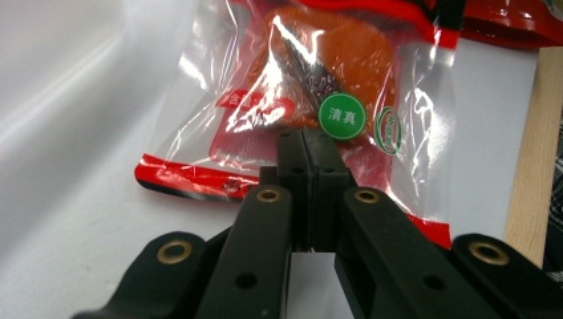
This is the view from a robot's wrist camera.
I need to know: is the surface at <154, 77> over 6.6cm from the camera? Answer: yep
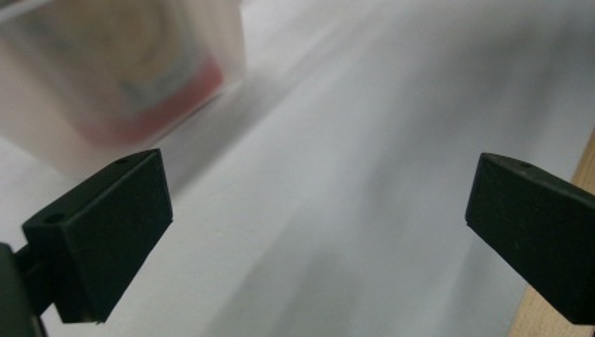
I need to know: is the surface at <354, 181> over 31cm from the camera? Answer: nope
